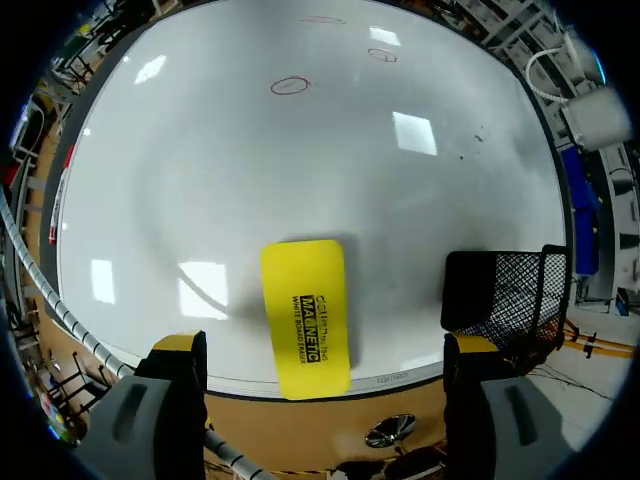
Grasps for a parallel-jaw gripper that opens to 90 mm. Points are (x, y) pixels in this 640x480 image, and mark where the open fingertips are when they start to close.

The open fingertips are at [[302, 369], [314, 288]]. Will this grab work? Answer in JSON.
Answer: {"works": false, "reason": "too_narrow"}

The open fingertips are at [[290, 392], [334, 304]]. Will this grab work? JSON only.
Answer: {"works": false, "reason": "finger_hits_object"}

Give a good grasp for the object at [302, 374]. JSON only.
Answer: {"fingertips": [[256, 324], [357, 315]]}

